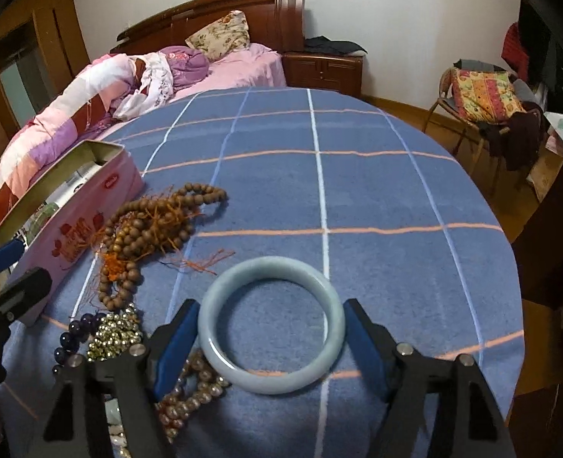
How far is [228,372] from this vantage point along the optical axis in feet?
0.29

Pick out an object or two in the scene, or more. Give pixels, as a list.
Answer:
- pale bangle (272, 326)

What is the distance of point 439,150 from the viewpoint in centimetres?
19.9

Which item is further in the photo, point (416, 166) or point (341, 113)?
point (341, 113)

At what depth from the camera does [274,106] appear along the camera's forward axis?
0.28 metres

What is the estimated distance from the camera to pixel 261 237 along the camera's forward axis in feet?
0.51

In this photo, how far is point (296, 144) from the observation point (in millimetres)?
217

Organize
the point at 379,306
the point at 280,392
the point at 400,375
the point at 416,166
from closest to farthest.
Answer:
the point at 400,375 < the point at 280,392 < the point at 379,306 < the point at 416,166

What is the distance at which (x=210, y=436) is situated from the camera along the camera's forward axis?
3.06 inches

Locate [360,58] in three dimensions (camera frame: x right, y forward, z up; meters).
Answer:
(0.529, 1.172, 1.114)

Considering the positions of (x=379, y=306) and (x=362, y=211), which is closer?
(x=379, y=306)

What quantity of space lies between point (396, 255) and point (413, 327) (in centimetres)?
4.7

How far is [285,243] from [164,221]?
8.2 cm

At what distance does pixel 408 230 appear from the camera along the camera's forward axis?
14.5cm

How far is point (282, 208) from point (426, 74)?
2027 mm

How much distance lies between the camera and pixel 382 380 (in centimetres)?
6.3

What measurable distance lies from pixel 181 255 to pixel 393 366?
0.461 ft

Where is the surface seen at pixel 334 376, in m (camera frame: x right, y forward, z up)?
(0.027, 0.097, -0.072)
